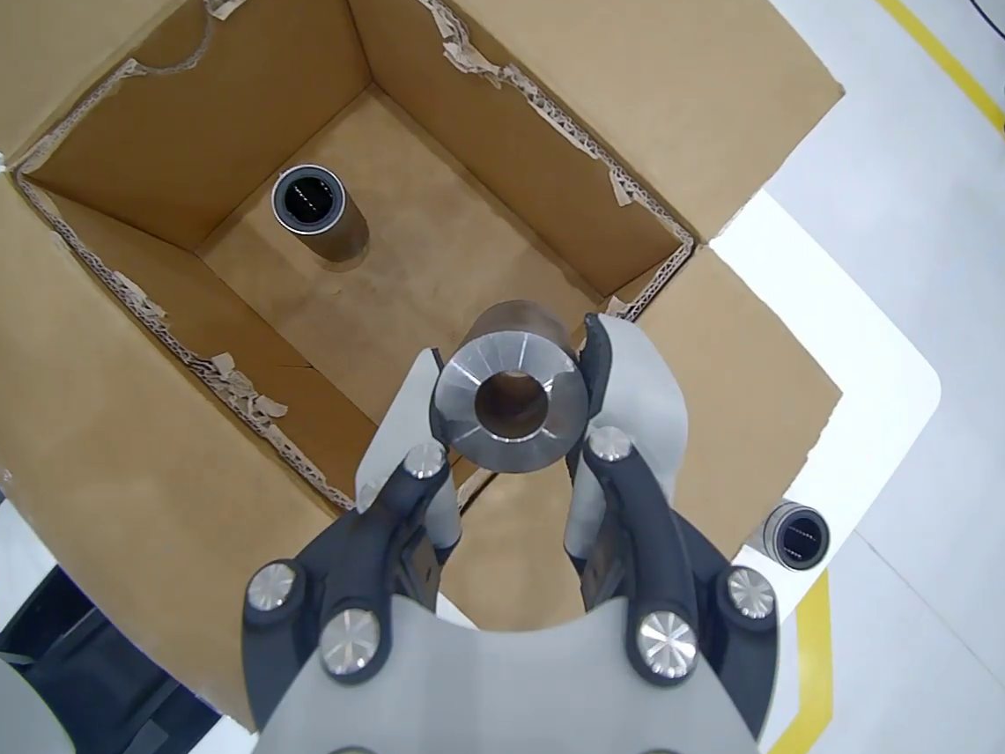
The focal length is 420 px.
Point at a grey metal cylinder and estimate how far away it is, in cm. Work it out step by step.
Location: (313, 203)
Edges: (280, 176), (363, 247)
Apparent span = √((363 - 280)² + (247 - 176)²) = 109 px
Real span ≈ 7.8 cm
Depth = focal length · real span / apparent span = 420 · 7.8 / 109 = 30.1 cm
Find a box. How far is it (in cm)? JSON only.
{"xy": [543, 103], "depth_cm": 23.0}
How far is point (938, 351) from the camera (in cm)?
115.5
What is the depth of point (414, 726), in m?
0.049
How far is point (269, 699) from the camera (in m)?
0.059
